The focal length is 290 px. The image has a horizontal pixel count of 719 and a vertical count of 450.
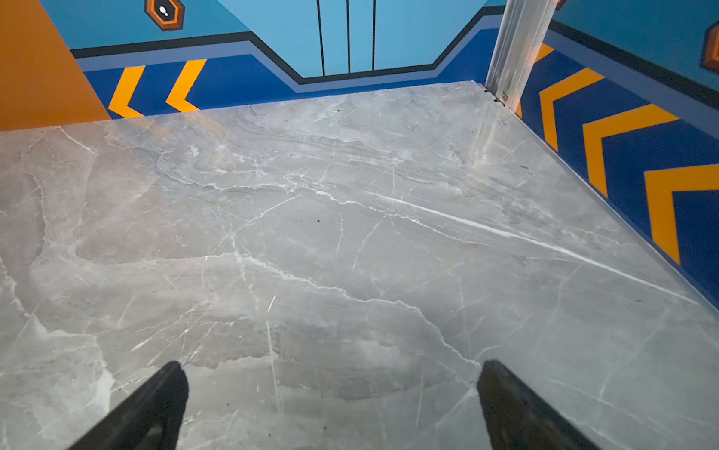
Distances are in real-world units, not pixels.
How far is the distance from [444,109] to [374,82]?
0.122m

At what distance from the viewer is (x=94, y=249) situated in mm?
229

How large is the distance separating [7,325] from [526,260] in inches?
14.78

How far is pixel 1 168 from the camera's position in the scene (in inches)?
11.84

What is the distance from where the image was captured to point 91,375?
0.556ft

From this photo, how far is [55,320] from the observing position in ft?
0.625

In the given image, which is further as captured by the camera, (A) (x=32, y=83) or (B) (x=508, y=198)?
(A) (x=32, y=83)

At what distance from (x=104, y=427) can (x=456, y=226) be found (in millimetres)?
234

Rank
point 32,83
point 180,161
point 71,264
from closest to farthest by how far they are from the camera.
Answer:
point 71,264 → point 180,161 → point 32,83

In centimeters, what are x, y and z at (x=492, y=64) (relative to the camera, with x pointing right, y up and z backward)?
(19.7, 22.6, -44.1)

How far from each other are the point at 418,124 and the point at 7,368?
0.398 m

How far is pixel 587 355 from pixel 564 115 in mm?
297

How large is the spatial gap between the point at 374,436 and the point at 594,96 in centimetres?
38.4

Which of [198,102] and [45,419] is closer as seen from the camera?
[45,419]

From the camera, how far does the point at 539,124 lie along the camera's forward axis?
0.414 meters

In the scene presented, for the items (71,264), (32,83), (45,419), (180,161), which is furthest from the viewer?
(32,83)

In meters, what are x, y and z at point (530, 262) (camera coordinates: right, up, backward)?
(0.125, -0.025, -0.226)

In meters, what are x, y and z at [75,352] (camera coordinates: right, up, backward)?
(-0.185, -0.078, -0.177)

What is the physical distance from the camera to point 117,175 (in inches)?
11.50

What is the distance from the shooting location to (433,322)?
19.6 centimetres

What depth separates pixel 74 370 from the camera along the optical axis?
0.559ft

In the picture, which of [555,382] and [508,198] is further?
[508,198]

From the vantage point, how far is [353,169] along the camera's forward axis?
0.297 m
